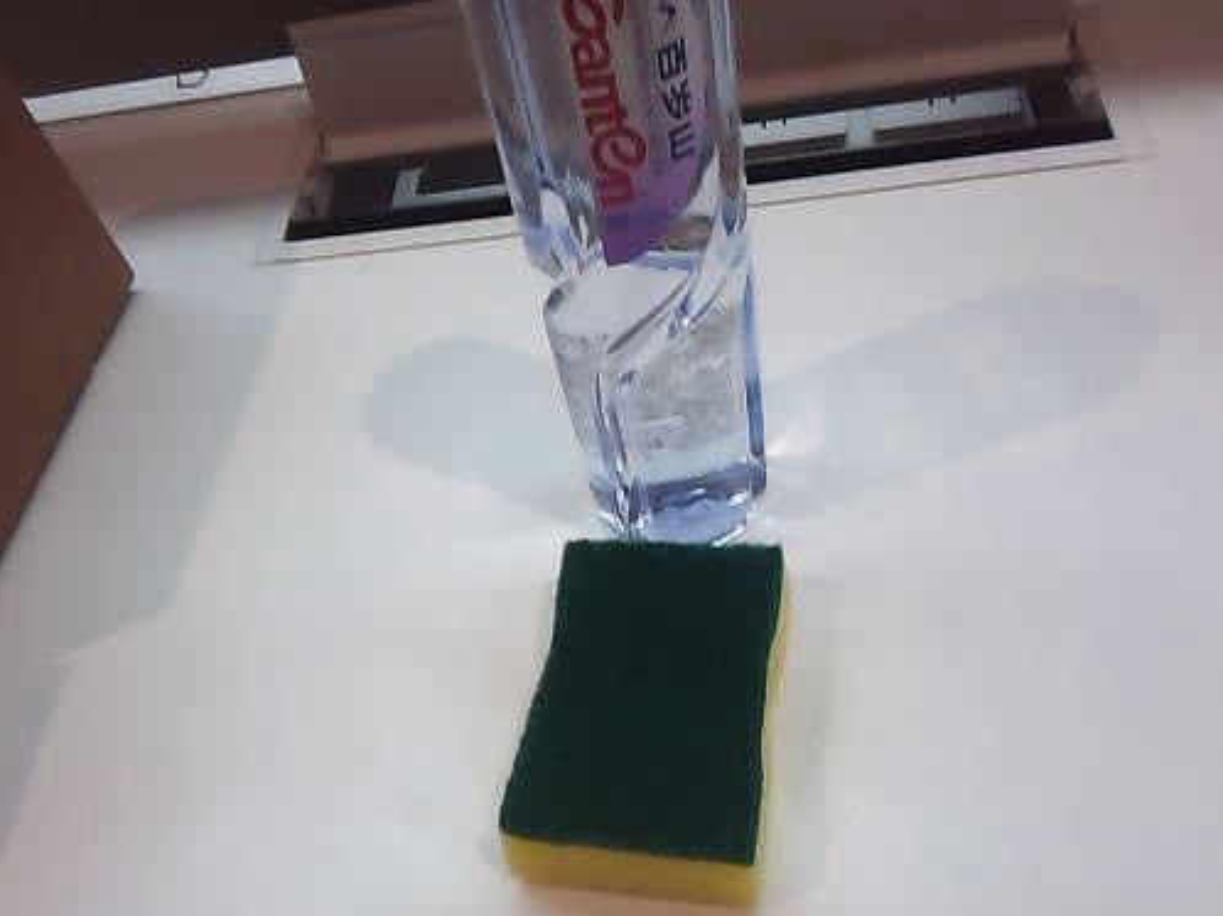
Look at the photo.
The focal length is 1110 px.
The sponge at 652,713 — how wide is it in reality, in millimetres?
67 millimetres

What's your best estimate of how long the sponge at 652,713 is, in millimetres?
104 millimetres

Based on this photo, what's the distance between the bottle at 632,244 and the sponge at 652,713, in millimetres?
125 millimetres

